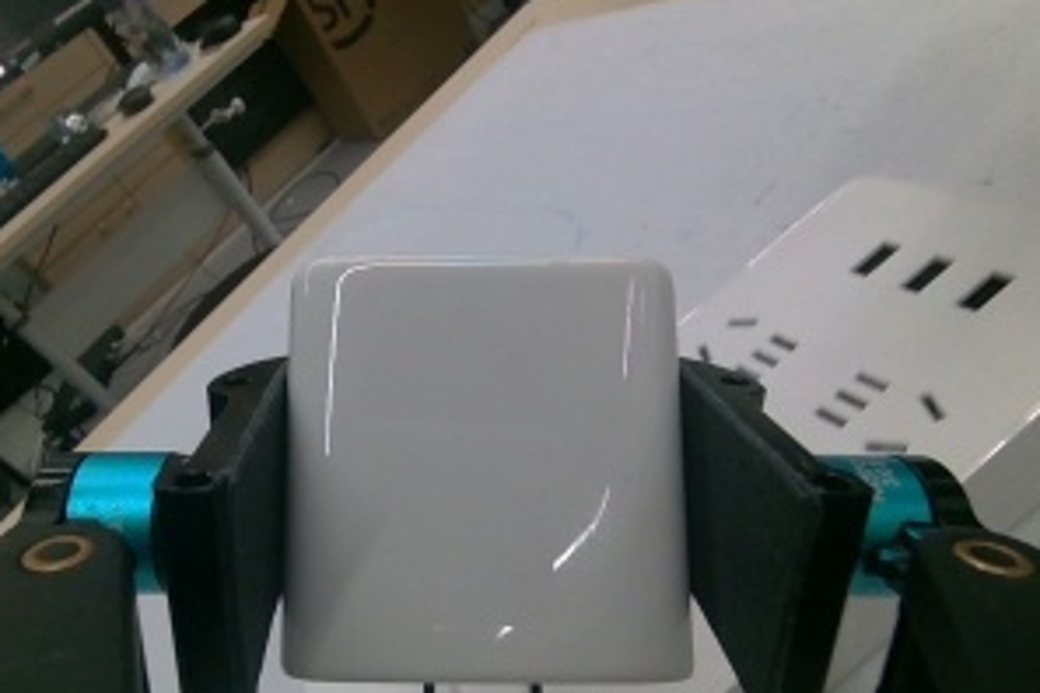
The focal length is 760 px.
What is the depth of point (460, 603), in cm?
7.6
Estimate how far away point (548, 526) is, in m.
0.077
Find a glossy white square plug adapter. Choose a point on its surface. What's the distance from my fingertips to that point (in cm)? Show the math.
Where the fingertips would meet: pixel (475, 459), depth ~ 11.4 cm
Glossy white square plug adapter: pixel (488, 561), depth ~ 7.7 cm
Forward = object depth - fingertip depth = 7.7 - 11.4 = -3.7 cm
Right of the fingertips ~ -0.2 cm
Down from the fingertips ~ 0.8 cm
Distance = sqrt(forward**2 + right**2 + down**2) = sqrt((-3.7)**2 + (-0.2)**2 + 0.8**2) = 3.8 cm
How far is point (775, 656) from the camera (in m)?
0.065
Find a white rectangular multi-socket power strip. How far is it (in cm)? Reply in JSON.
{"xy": [933, 320], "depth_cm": 17.5}
